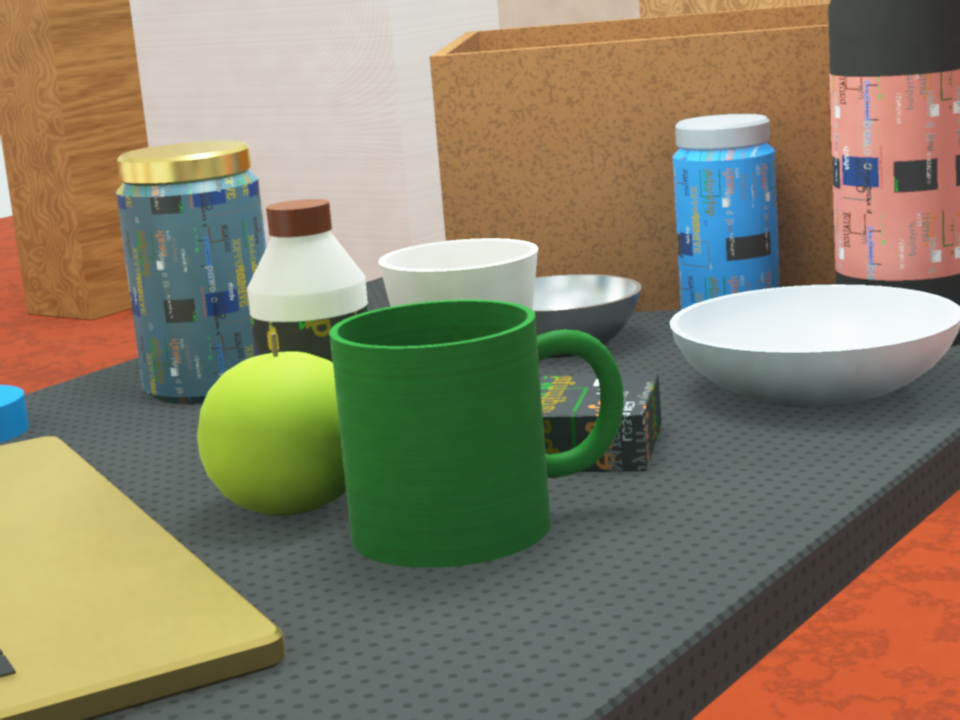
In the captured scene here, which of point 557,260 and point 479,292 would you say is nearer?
point 479,292

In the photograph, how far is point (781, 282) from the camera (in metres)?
1.05

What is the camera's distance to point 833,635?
203.7 centimetres

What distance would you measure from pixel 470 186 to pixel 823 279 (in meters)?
0.23

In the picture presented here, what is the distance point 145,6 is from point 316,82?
14.22 inches

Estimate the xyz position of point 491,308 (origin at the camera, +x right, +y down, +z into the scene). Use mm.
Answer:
(5, -22, 701)

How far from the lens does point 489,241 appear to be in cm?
89.5

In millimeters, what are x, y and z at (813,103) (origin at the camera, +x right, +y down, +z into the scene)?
(204, -157, 1018)

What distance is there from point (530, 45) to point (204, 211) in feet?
1.47

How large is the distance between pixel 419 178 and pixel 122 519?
5.729ft

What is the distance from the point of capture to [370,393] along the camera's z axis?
0.64 meters

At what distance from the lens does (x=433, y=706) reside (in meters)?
0.54

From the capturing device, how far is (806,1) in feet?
8.25

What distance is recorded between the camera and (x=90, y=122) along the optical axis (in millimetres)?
4192

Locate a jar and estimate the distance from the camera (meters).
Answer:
[725, 207], 0.975 meters

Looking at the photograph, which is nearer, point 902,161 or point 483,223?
point 902,161

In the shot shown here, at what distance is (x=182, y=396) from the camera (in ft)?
3.02

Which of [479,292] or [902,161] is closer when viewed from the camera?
[479,292]
